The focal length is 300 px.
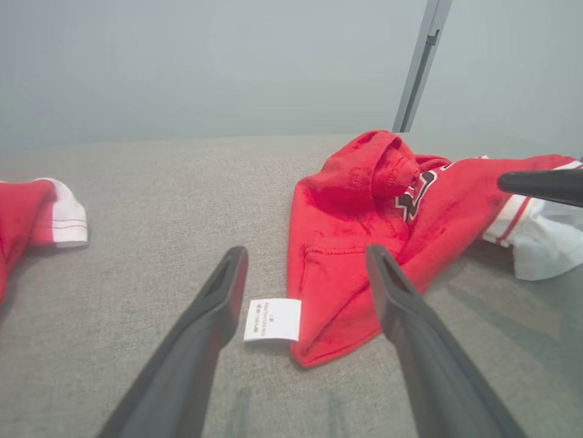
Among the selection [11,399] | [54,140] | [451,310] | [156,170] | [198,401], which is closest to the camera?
[198,401]

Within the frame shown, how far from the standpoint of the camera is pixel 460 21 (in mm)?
686

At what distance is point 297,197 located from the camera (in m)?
0.26

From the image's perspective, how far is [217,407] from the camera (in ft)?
0.50

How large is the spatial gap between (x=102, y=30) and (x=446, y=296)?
662 mm

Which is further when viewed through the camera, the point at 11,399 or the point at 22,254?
the point at 22,254

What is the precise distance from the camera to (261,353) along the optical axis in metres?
0.17

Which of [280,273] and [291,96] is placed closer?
[280,273]

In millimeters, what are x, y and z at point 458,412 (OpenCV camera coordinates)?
(30, 35, 52)

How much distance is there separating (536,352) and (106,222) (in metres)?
0.32

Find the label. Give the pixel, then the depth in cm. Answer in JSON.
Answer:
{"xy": [271, 319], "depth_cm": 17.5}

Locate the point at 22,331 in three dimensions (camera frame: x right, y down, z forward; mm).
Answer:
(-149, 63, 170)

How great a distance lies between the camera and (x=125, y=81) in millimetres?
585

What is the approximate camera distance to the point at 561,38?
2.514 ft

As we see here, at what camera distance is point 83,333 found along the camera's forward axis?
0.565ft

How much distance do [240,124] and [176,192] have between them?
1.508 ft

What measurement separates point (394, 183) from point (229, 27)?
0.52m

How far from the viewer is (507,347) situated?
0.19 metres
